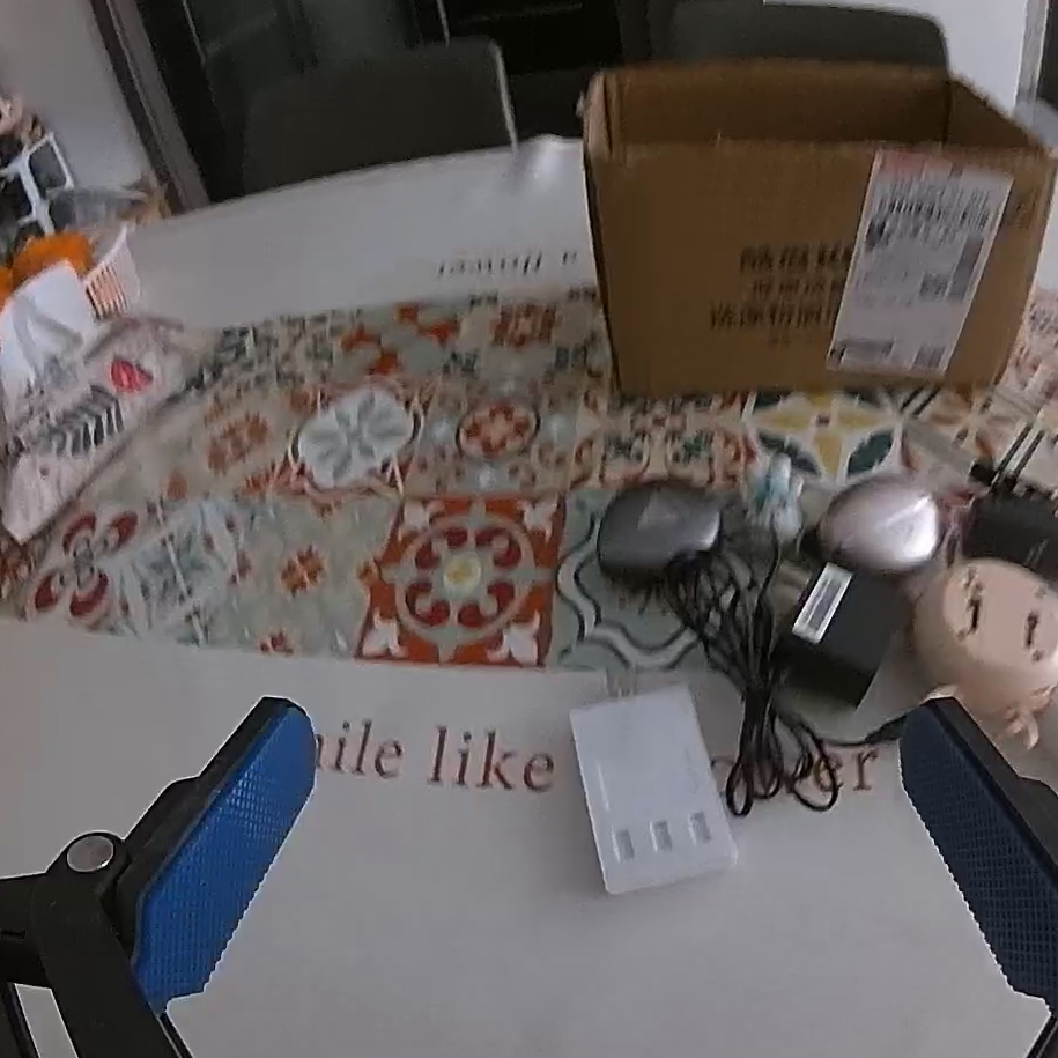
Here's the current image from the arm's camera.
> The tissue pack at x=27, y=294 and the white multi-port charger at x=649, y=798: which one is nearer to the camera?
The white multi-port charger
> Which is the far one, the peach round toy at x=990, y=629 or the open cardboard box at x=818, y=237?
The open cardboard box
> Do you know how wide the white multi-port charger at x=649, y=798 is?
2.0 inches
